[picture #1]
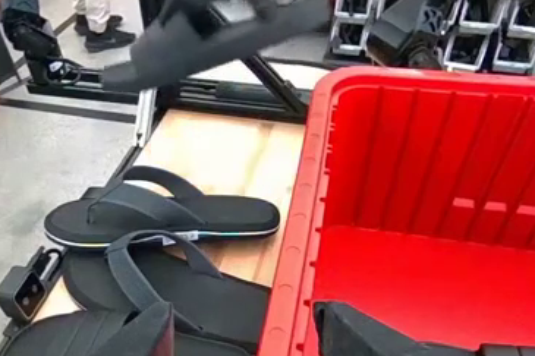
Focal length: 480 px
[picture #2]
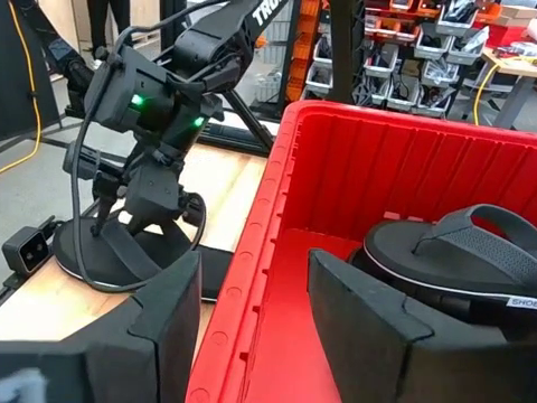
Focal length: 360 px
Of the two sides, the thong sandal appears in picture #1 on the left.
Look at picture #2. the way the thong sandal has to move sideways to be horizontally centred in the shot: left.
